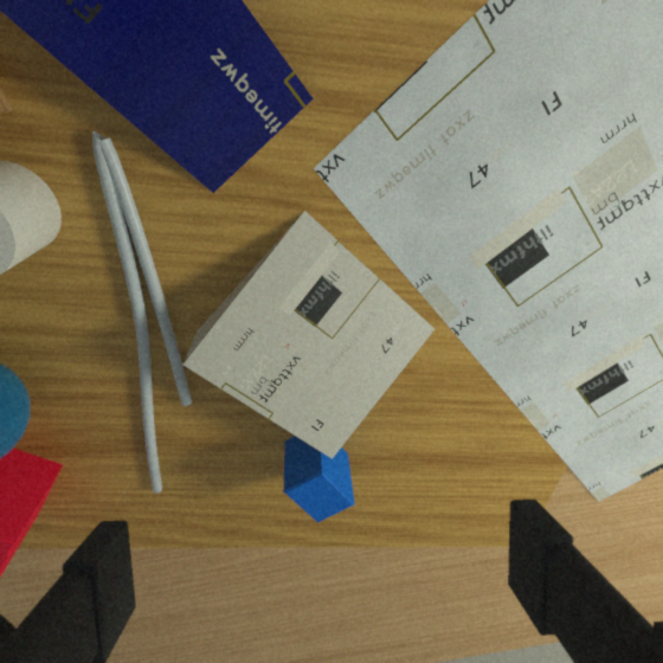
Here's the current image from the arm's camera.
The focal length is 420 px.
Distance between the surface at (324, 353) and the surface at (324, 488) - 71 mm
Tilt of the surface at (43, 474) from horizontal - 90°
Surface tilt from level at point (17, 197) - 90°
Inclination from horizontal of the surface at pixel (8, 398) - 90°
